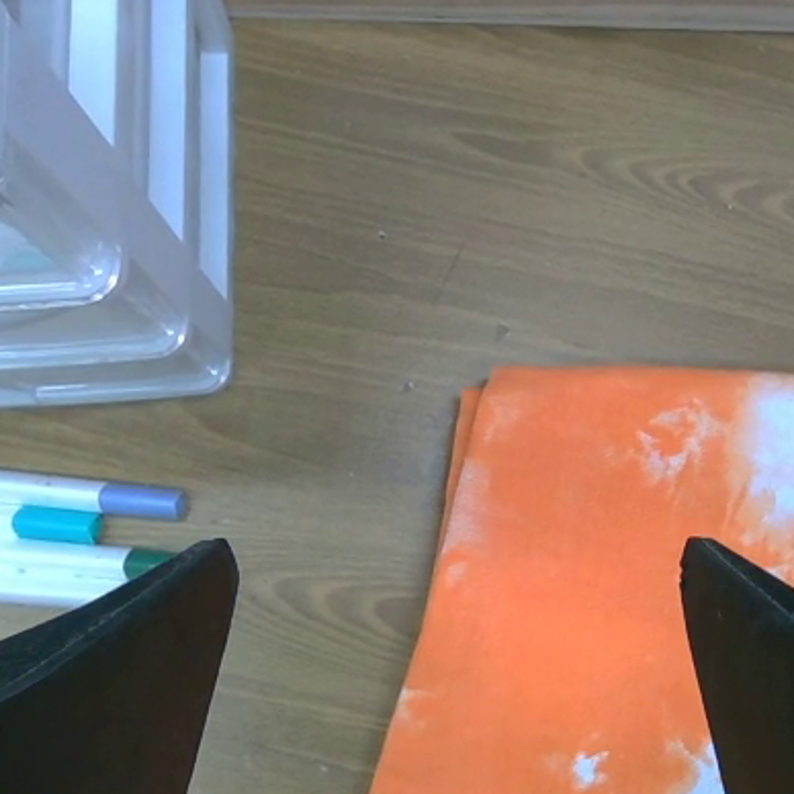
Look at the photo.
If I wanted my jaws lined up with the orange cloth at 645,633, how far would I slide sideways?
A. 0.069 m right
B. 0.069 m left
A. 0.069 m right
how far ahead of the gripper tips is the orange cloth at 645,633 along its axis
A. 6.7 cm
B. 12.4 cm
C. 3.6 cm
A. 6.7 cm
